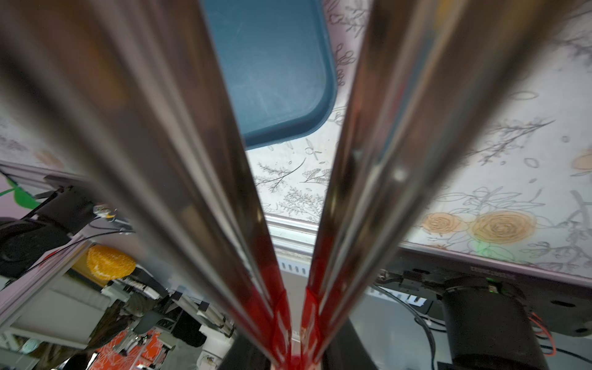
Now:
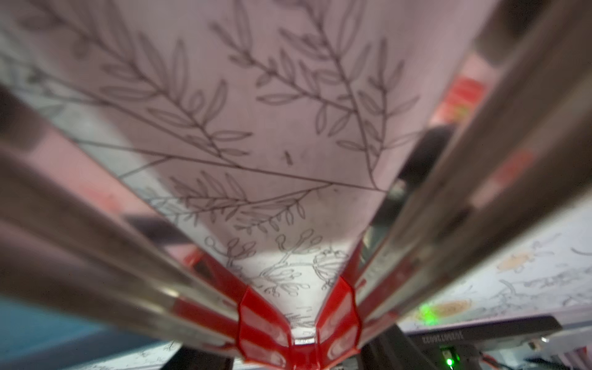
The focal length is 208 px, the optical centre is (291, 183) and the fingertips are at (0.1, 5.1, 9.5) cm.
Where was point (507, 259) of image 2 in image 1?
[583, 153]
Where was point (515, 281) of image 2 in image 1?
[589, 202]
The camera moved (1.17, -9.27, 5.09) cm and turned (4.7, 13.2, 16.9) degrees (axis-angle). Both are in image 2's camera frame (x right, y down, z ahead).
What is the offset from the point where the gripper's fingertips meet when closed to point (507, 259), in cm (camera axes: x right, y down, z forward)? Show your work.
Match in image 1: (583, 153)
Lens distortion: small
With the camera's turn undone = (583, 153) rotated by (-4.7, -13.2, -16.9) degrees = (458, 117)
Shift in y = 117 - 259 = -142 px
Pixels from centre = 117 - 183 = -66 px
Depth = (focal length * move down - pixels from centre * move ahead) / shift = (208 * (-9.27) - (-66) * 5.09) / (-142) = (-1928.16 - (-335.94)) / (-142) = -1592.22 / (-142) = 11.2 cm
Right of the camera: about 11.7 cm
Down from the camera: about 3.8 cm
Offset = (right, down, depth) - fingertips = (11.7, 3.8, 11.2) - (0.1, 5.1, 9.5) = (11.6, -1.3, 1.7) cm
Between the fingers? no
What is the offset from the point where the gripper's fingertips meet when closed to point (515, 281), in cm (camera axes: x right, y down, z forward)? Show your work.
Match in image 1: (589, 202)
Lens distortion: small
With the camera's turn undone = (589, 202) rotated by (-4.7, -13.2, -16.9) degrees = (474, 151)
Shift in y = 151 - 281 = -130 px
Pixels from centre = 151 - 183 = -32 px
Depth = (focal length * move down - pixels from centre * move ahead) / shift = (208 * (-9.27) - (-32) * 5.09) / (-130) = (-1928.16 - (-162.88)) / (-130) = -1765.28 / (-130) = 13.6 cm
Right of the camera: about 14.7 cm
Down from the camera: about 6.1 cm
Offset = (right, down, depth) - fingertips = (14.7, 6.1, 13.6) - (0.1, 5.1, 9.5) = (14.6, 1.0, 4.1) cm
Between the fingers? no
